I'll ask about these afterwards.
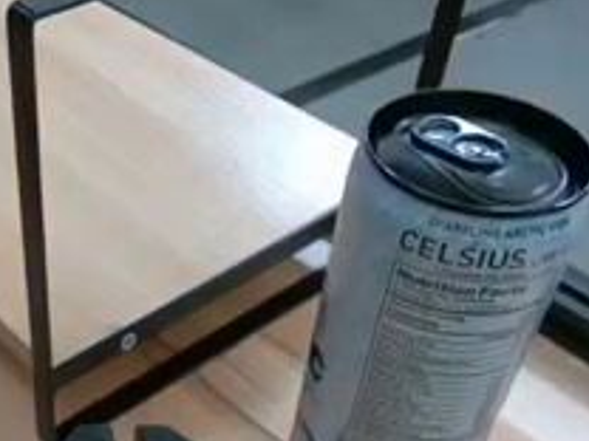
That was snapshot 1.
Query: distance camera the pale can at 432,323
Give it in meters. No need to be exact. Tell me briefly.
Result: About 0.24 m.
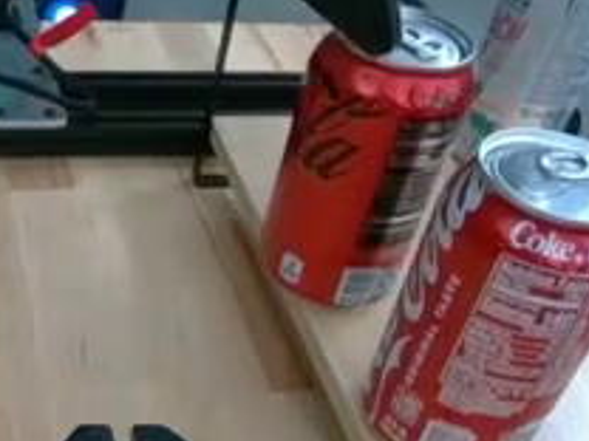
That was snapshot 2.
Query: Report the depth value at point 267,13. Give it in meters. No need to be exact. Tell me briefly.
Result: Roughly 2.88 m.
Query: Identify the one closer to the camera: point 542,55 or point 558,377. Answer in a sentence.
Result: It looks like point 558,377 is nearer.
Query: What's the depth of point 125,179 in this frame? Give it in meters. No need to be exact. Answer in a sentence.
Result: I'd say 0.56 m.
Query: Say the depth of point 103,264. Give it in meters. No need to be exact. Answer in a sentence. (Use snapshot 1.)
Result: The depth is 0.36 m.
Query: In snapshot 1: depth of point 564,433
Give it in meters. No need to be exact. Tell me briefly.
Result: 0.38 m, roughly.
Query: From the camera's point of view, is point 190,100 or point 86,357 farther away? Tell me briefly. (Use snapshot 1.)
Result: point 190,100
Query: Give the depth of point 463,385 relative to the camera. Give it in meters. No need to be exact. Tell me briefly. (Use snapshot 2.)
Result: Approximately 0.34 m.
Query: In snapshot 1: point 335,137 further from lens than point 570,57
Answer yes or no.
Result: No
